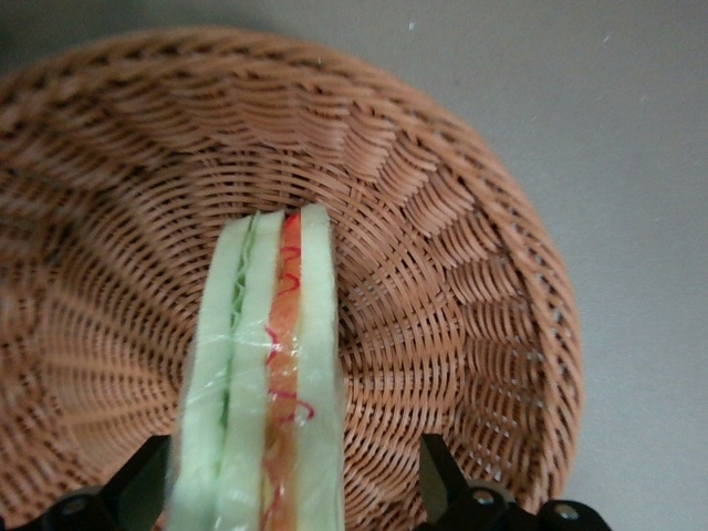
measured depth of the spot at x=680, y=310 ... 9 inches
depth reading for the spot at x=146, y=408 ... 9 inches
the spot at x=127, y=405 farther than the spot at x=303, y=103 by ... 2 inches
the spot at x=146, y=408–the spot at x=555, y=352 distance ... 8 inches
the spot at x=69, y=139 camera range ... 7 inches
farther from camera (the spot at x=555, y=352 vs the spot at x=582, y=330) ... the spot at x=582, y=330
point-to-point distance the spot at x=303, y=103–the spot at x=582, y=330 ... 7 inches
